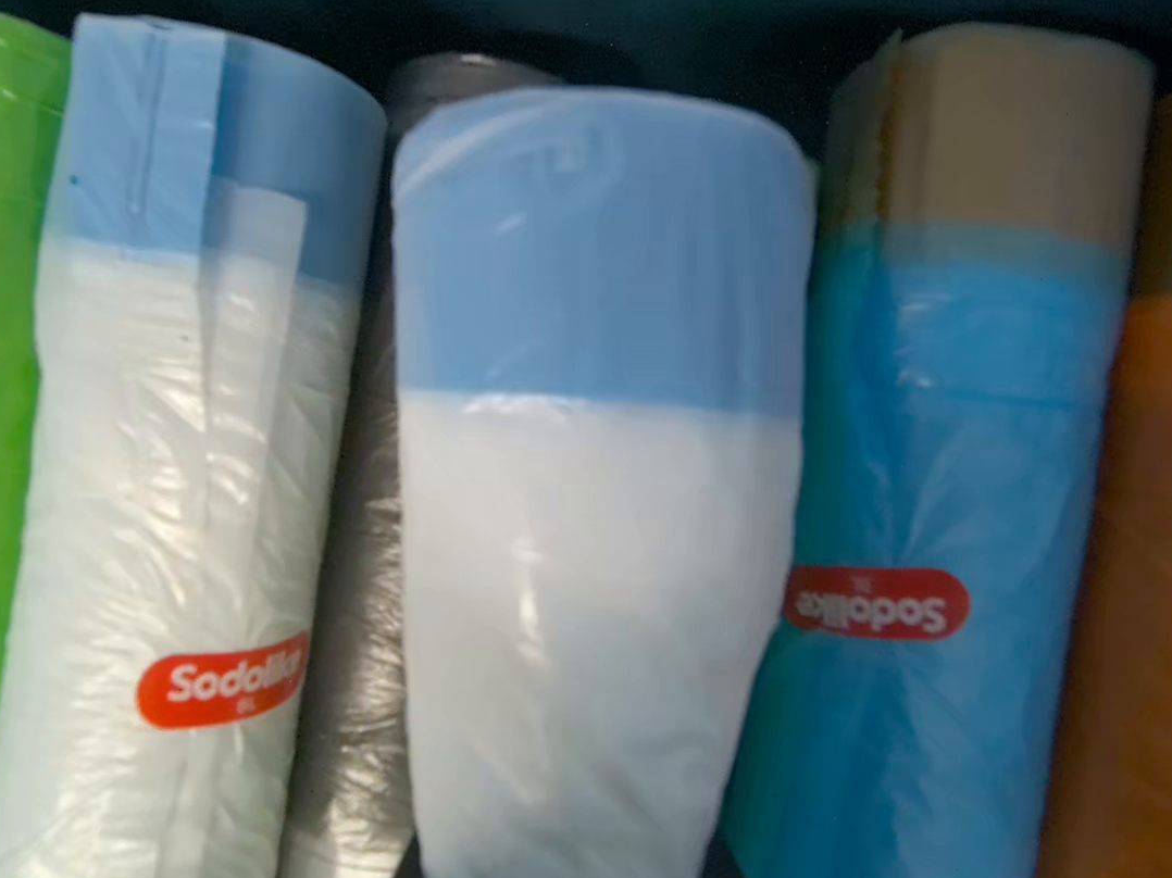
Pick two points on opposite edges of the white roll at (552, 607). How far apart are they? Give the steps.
Actual span ≈ 3.9 cm
Edge pixels: (402, 607), (778, 607)
Span in the image = 778 - 402 = 376 px
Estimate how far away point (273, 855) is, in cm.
11.3
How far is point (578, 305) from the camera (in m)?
0.07
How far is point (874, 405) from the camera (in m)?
0.10
